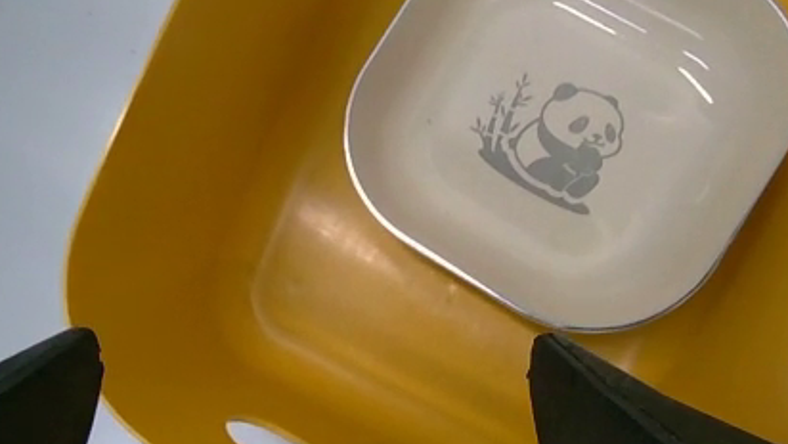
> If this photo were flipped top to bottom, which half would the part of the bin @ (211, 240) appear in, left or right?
left
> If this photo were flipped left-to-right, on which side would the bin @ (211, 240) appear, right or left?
right
